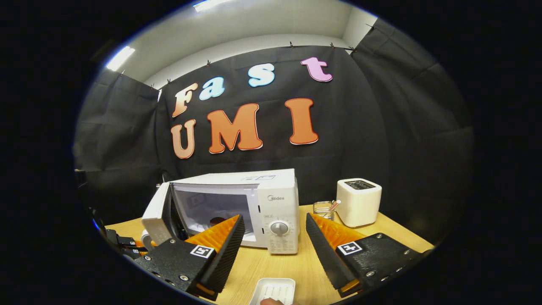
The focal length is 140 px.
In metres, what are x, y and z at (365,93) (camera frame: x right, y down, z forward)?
(0.591, -0.447, 0.610)

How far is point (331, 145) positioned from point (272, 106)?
1.329 feet

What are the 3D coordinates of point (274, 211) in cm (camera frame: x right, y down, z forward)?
(0.4, 12.8, 25.7)

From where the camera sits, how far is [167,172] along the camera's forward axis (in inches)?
32.42

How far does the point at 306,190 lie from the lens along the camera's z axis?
68.2 centimetres

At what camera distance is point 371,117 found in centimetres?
60.7

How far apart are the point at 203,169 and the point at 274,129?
0.521 meters

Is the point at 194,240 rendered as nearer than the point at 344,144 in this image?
Yes

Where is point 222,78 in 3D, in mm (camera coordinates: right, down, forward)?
(-347, -619, 754)

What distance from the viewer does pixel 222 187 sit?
0.310 meters

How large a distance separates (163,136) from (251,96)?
0.812m

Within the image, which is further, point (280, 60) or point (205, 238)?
point (280, 60)

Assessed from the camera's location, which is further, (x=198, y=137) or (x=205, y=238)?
(x=198, y=137)

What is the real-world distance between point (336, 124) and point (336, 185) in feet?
1.230

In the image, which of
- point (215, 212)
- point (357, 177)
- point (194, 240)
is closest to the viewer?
point (194, 240)

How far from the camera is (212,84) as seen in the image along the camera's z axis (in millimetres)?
767

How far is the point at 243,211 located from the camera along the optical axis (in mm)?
541

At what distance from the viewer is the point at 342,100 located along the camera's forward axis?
0.644 m

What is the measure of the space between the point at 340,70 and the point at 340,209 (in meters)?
0.921

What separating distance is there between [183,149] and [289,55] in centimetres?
105.6

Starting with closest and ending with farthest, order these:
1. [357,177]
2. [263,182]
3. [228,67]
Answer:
[263,182] < [357,177] < [228,67]

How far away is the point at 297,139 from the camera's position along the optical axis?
688 mm

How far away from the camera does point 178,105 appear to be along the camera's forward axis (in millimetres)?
812
